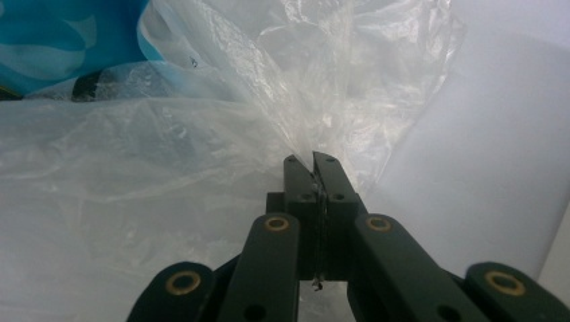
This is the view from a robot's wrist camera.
Can the camera see the pouch right now? True or false?
Answer: true
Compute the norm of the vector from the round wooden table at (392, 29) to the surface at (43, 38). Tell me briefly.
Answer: There isn't a round wooden table in this view.
